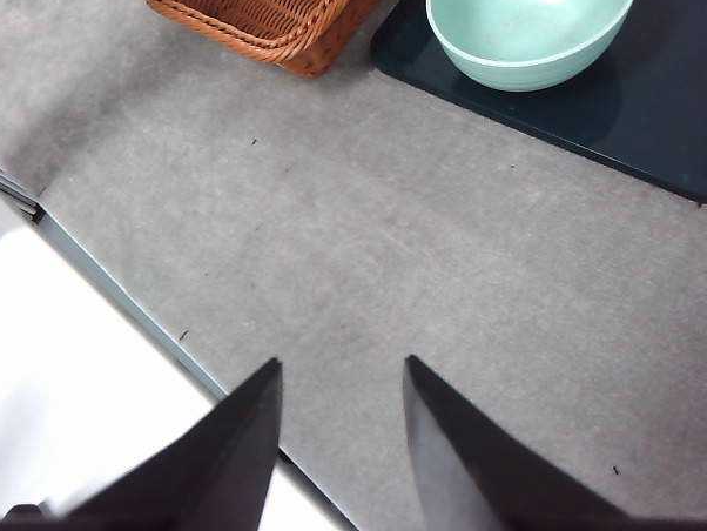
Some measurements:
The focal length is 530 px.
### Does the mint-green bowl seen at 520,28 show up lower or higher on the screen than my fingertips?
higher

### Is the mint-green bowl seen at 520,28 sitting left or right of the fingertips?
right

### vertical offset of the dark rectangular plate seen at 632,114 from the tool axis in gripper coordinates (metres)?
up: 0.031 metres

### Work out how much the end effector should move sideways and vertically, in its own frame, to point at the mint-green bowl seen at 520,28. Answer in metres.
right: 0.126 metres and up: 0.080 metres

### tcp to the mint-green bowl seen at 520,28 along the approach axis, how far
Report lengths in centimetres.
29.9 centimetres

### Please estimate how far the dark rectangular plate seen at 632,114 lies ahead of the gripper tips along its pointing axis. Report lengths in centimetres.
22.5 centimetres

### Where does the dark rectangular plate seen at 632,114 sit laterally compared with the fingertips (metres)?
right: 0.176 metres

